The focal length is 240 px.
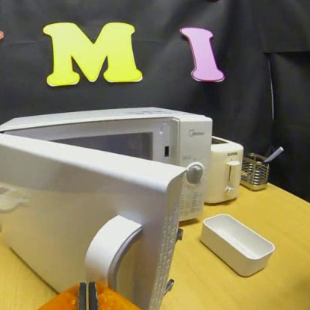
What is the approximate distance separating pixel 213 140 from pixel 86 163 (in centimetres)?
53.8

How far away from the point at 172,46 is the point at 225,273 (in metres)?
0.897

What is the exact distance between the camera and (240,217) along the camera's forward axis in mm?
529

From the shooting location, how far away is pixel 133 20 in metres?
0.808

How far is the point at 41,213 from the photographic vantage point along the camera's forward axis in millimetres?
214

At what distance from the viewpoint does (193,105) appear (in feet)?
3.115

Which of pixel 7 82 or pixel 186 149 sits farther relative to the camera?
pixel 7 82

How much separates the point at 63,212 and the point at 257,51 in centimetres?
116.6

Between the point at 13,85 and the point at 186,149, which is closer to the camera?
the point at 186,149

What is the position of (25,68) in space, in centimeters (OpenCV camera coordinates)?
(-40.0, -34.0, 66.0)

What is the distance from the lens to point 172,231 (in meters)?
0.153

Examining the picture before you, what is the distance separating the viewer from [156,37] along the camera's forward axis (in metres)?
0.860

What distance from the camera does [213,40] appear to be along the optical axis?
93.6 centimetres

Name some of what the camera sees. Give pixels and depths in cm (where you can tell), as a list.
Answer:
- door (74, 208): 17.8 cm
- tray (237, 245)

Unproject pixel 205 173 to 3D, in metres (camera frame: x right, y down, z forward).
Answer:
(0.101, 0.039, 0.463)

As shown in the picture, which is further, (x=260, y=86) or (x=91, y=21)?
(x=260, y=86)

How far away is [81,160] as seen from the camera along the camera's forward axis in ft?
0.548

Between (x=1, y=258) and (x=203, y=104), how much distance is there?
0.922m
